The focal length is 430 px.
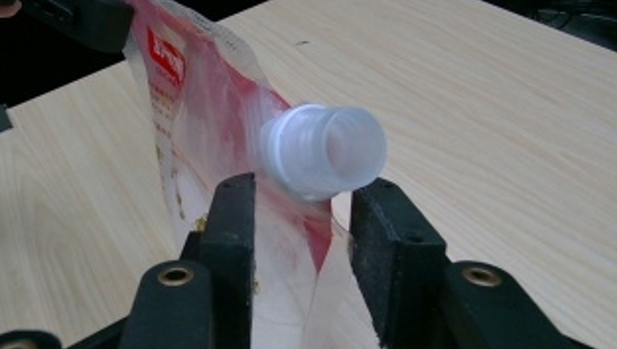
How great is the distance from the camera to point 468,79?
0.425 m

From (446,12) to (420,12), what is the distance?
0.093ft

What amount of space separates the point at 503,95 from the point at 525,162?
3.35 inches

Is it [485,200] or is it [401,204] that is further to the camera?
[485,200]

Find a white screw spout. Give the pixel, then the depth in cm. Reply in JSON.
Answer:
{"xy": [326, 152], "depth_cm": 8.7}

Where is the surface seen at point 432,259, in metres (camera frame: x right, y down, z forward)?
(0.022, 0.015, 0.078)

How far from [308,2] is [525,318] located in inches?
20.85

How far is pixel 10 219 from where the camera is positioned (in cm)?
31.7

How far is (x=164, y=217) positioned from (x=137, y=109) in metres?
0.144

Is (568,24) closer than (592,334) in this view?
No

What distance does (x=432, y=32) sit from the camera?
48.5cm

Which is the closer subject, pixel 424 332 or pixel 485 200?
pixel 424 332

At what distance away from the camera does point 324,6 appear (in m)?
0.531

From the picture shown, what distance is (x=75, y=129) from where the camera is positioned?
15.26 inches

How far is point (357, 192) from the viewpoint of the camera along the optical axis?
99 millimetres

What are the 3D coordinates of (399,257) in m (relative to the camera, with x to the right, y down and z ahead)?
(0.016, 0.015, 0.078)

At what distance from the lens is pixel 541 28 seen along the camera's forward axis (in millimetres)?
485

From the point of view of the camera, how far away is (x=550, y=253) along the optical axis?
0.296 metres
